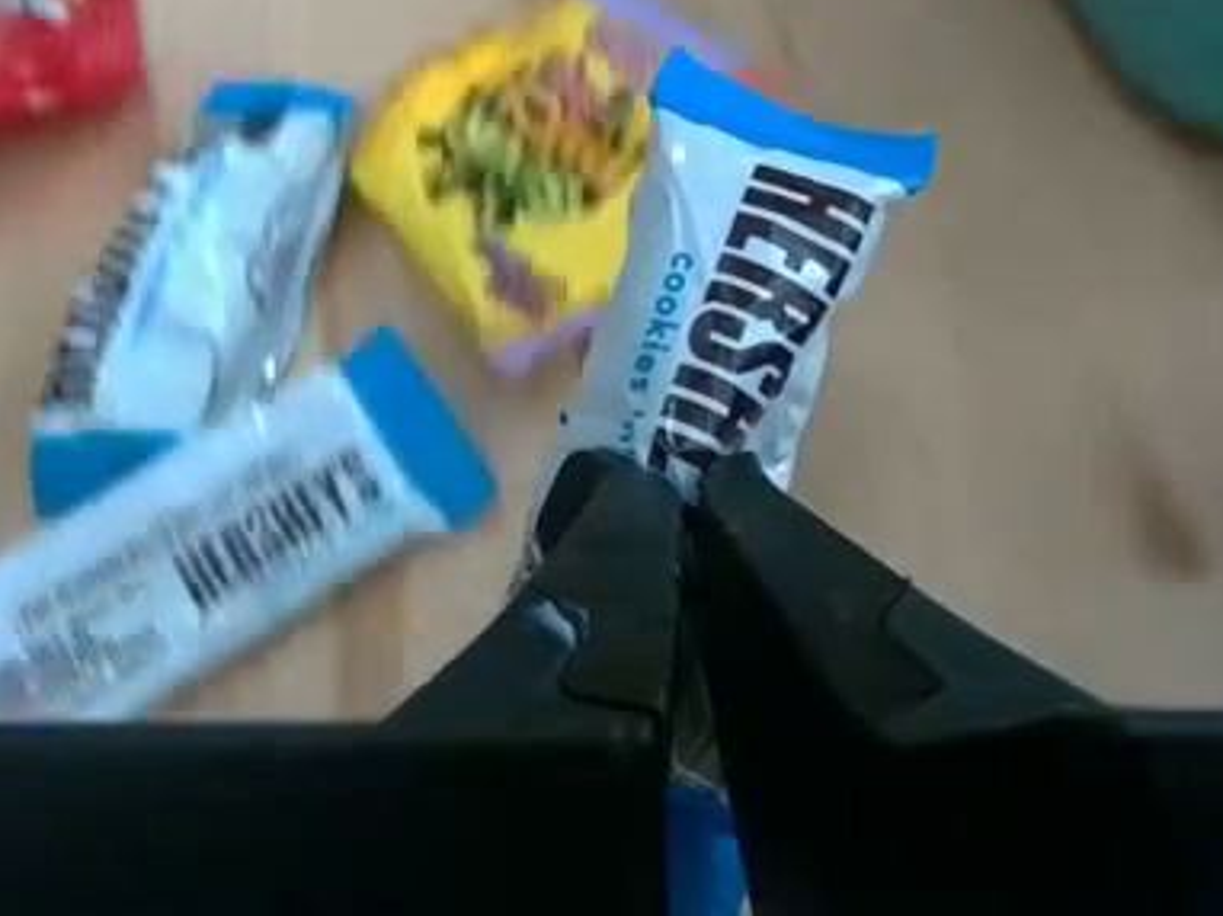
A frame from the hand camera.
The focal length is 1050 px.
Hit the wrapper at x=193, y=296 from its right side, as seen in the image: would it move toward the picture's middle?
no
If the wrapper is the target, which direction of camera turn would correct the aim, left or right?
left
